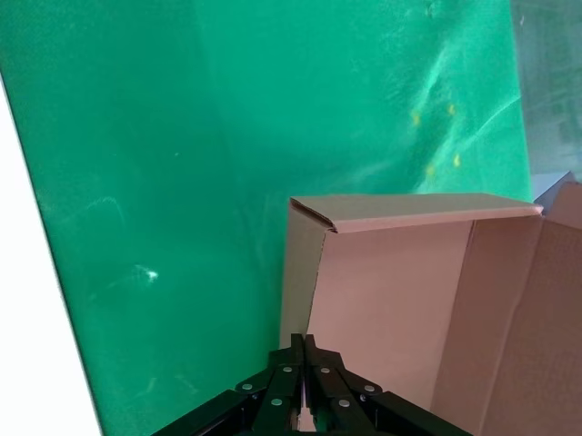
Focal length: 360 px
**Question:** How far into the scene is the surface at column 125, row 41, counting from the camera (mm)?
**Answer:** 232

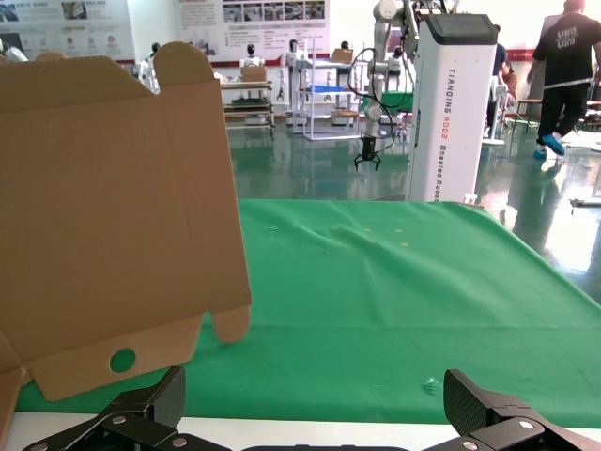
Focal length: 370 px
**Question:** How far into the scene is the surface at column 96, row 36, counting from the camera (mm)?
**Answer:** 5125

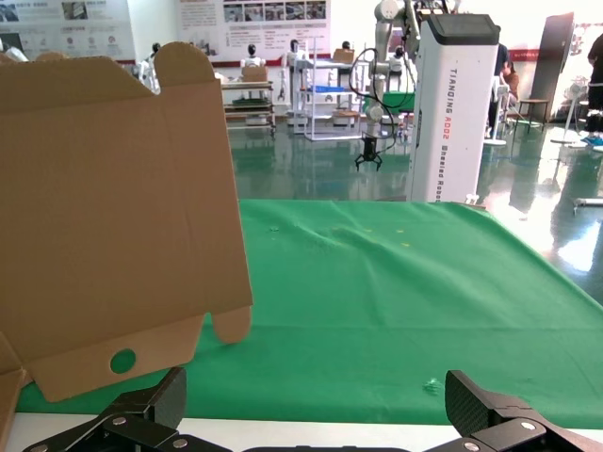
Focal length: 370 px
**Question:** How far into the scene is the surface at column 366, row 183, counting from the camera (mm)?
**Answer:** 3026

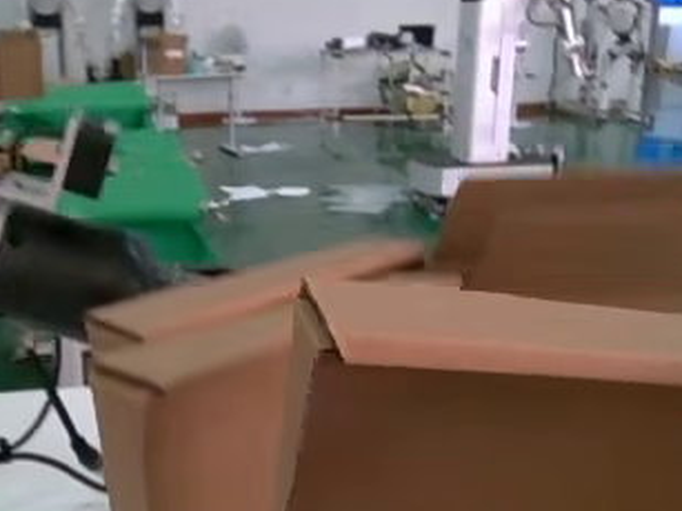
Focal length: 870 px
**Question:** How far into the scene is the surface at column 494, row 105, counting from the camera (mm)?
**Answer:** 4500

